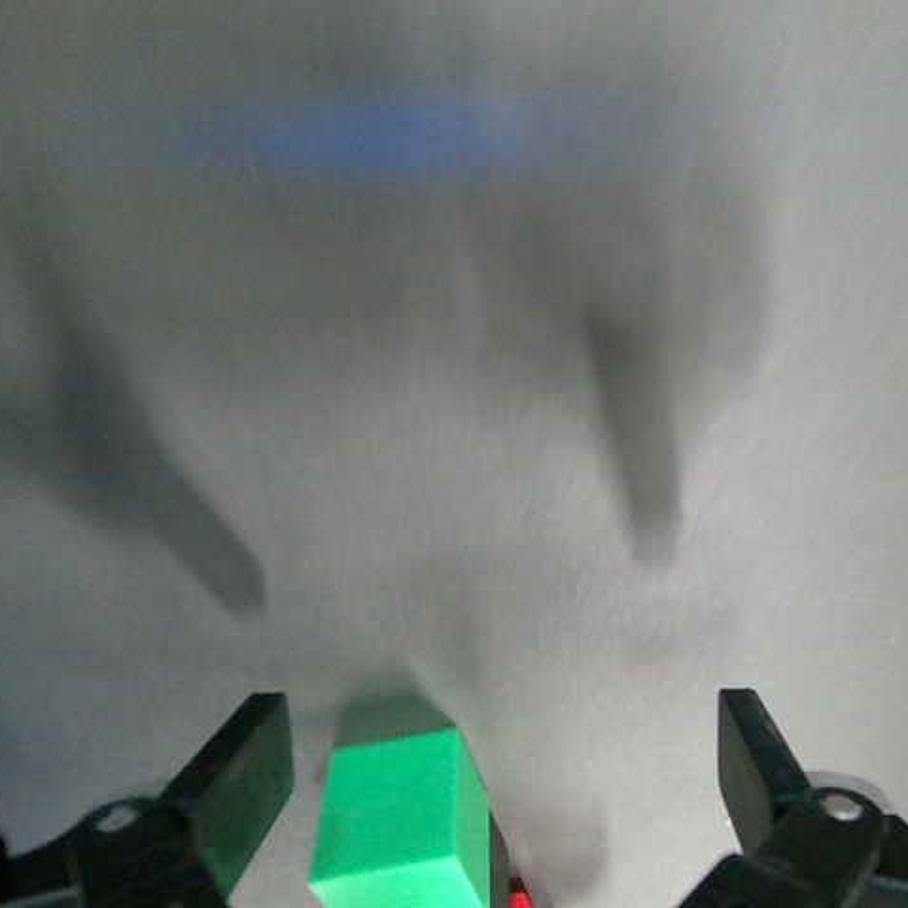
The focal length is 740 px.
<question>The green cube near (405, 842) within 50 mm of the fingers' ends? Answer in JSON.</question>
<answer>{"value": true}</answer>
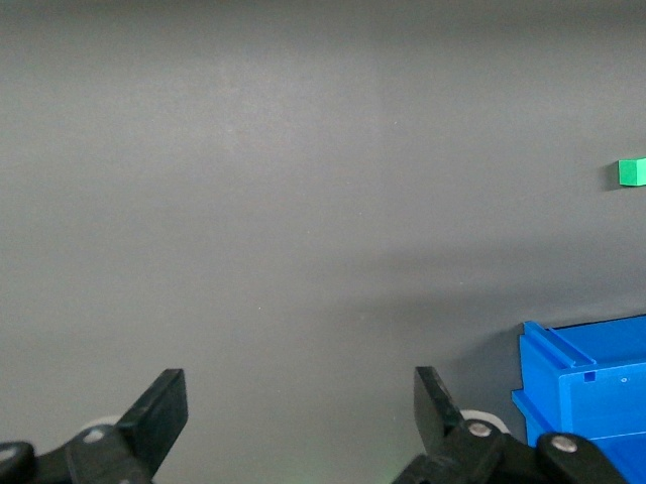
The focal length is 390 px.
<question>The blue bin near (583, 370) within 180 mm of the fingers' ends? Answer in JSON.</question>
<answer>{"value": false}</answer>
